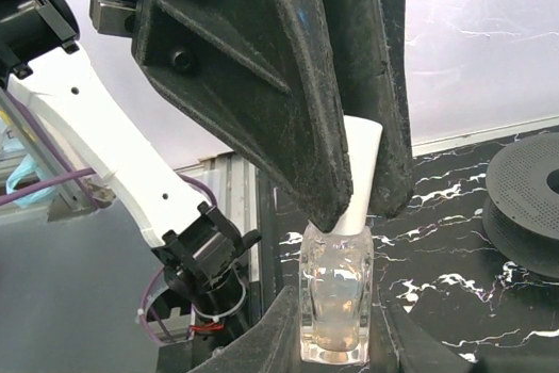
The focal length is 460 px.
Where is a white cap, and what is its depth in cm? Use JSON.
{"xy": [362, 129], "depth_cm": 12.3}
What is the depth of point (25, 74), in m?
0.389
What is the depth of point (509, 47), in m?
0.738
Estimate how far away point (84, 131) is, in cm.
41.4
